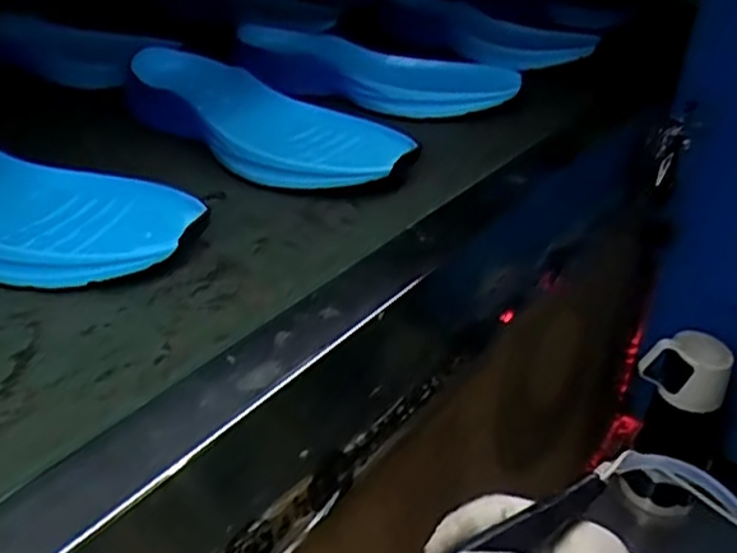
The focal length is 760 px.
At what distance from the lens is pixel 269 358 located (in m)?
0.36

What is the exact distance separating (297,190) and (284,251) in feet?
0.23

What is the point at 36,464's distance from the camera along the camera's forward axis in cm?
31.1

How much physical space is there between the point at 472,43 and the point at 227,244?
1.423 ft

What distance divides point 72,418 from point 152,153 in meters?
0.29

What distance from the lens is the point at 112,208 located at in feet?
1.52

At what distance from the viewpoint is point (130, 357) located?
371 millimetres

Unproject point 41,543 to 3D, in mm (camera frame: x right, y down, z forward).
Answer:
(-118, 96, 275)

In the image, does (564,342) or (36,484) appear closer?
(36,484)

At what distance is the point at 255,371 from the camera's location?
35.6 cm

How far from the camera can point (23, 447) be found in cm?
32.0

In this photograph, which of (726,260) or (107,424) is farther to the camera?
(726,260)

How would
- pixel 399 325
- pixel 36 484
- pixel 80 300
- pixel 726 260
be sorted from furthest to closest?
pixel 399 325 > pixel 726 260 > pixel 80 300 > pixel 36 484

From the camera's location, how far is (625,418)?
0.92 meters

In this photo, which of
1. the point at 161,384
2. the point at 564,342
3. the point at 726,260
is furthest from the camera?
the point at 726,260

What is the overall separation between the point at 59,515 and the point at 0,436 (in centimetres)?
6.0

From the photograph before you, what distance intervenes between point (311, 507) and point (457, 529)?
5.05 inches

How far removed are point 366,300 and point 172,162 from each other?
230mm

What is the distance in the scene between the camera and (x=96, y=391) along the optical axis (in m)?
0.35

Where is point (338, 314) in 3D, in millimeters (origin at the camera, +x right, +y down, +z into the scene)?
(-16, 20, 400)

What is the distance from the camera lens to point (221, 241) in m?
0.47

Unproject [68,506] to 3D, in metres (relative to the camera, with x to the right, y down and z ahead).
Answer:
(-0.115, 0.088, 0.290)

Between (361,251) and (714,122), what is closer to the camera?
(361,251)
